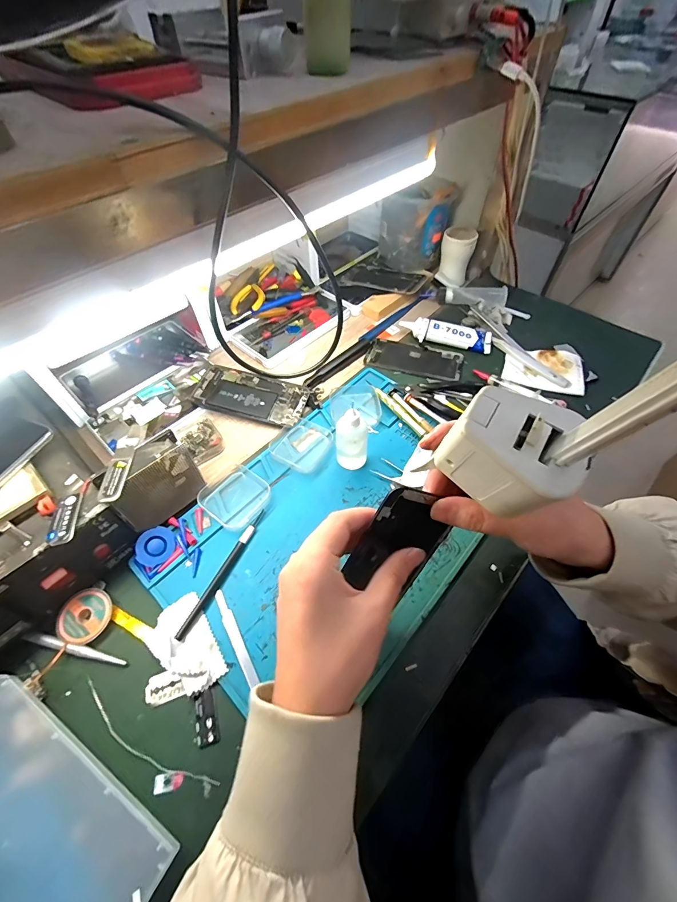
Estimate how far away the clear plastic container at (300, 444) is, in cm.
43.4
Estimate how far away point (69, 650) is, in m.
0.31
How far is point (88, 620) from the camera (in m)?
0.33
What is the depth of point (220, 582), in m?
0.35
